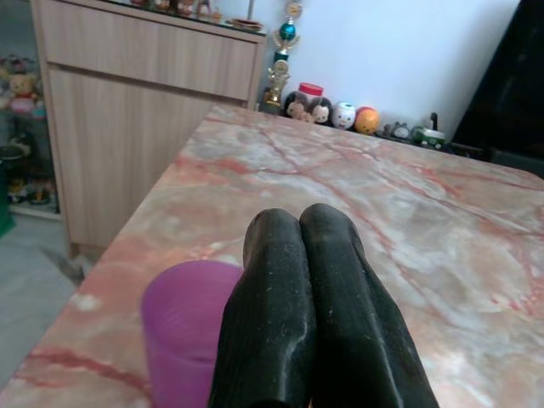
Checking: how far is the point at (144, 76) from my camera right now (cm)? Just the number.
93.9

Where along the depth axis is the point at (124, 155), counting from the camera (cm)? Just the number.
105.5

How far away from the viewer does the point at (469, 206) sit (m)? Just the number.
0.618

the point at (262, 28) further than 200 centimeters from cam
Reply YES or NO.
NO.

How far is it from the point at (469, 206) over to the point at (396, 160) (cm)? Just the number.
19.8

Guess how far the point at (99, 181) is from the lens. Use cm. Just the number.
110.5

